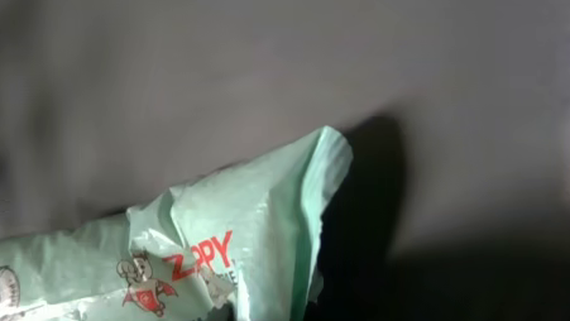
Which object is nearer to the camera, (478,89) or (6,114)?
(478,89)

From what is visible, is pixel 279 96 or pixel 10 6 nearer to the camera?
pixel 279 96

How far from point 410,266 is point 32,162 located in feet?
0.402

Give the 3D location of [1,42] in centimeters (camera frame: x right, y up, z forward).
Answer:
(-9.4, 4.0, 13.2)

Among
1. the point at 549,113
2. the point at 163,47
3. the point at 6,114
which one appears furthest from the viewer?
the point at 6,114

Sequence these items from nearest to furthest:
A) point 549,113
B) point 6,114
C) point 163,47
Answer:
point 549,113
point 163,47
point 6,114

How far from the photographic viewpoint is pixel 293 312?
0.258 ft

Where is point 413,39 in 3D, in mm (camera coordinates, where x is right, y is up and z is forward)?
(26, 25, 88)

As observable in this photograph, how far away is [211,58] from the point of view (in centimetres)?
10.5

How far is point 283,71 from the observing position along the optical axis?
99 mm

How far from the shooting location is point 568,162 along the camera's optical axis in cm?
8.2

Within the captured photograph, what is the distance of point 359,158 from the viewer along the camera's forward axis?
0.316ft

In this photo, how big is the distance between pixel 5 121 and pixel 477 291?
15.1 centimetres

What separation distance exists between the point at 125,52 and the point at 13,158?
0.062 meters

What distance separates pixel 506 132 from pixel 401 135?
2.0cm

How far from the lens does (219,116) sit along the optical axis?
0.106m

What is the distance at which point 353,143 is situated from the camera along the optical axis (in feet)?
0.315

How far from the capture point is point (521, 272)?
87 mm

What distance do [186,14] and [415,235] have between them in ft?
0.255

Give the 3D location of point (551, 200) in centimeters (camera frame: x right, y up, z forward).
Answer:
(5.2, -0.8, 8.3)

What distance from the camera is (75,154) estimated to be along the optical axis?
0.125 m

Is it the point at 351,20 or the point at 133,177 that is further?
the point at 133,177

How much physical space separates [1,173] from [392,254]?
13.4cm
